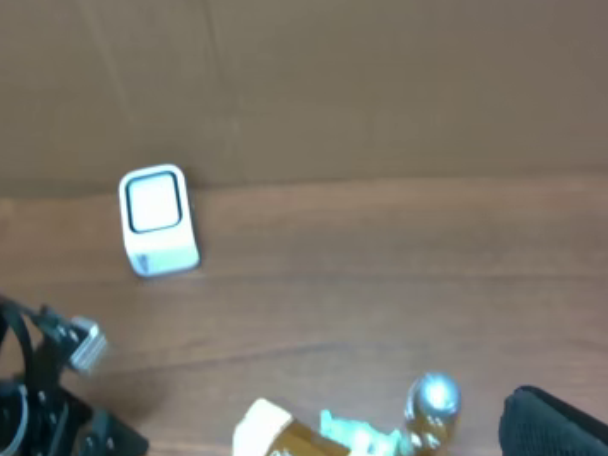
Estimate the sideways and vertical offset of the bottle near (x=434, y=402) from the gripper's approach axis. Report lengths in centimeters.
It's 15.1 cm to the right and 24.1 cm down in the gripper's frame.
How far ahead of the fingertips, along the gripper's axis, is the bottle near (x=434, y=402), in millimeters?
About 255 mm.
